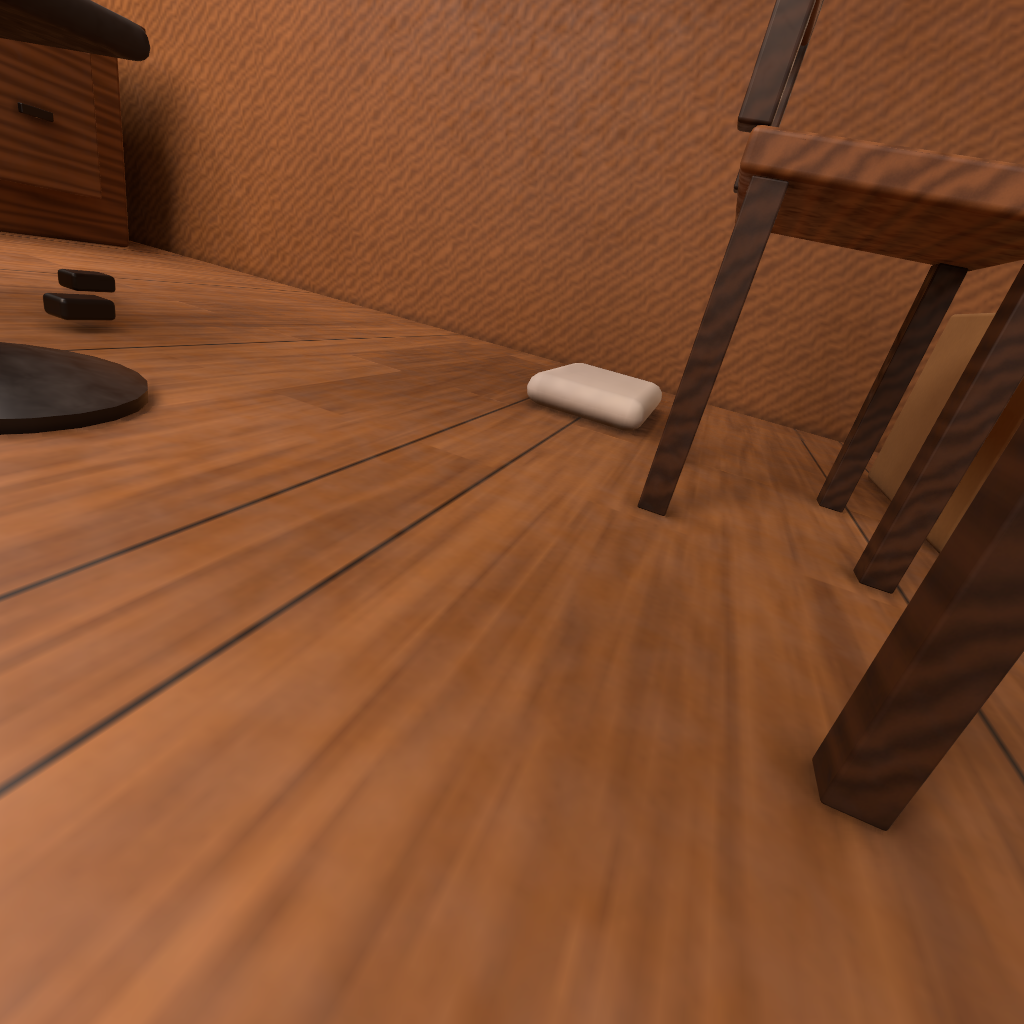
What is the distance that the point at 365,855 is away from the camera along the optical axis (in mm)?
275

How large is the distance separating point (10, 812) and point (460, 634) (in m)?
0.28

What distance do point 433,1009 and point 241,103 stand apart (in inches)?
119.93

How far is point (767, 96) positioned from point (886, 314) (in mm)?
1446

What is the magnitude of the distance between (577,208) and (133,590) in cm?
200.3

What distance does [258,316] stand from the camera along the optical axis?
159.2cm

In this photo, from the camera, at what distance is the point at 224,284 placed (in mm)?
2045

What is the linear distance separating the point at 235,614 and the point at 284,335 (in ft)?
3.98

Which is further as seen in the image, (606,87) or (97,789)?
(606,87)

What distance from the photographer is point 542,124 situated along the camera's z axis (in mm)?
1910

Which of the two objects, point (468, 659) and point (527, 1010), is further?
point (468, 659)

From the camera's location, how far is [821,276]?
5.780 feet

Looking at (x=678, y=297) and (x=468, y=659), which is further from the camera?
(x=678, y=297)

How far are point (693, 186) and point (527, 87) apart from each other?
2.262 feet

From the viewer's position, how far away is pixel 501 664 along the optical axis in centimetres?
43.0

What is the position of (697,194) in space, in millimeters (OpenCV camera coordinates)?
(626, -1071, 1812)

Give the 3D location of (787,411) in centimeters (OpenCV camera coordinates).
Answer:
(98.5, -35.9, 191.9)

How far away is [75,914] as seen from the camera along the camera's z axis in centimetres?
22.7

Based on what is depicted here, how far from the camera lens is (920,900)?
1.055 ft

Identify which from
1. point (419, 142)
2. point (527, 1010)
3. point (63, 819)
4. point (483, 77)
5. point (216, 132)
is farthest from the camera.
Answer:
point (216, 132)

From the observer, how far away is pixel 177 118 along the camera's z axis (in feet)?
7.92

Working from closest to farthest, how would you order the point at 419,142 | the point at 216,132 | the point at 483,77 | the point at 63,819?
the point at 63,819, the point at 483,77, the point at 419,142, the point at 216,132

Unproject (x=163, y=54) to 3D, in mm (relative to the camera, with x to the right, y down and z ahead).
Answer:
(-1519, -1995, 2341)
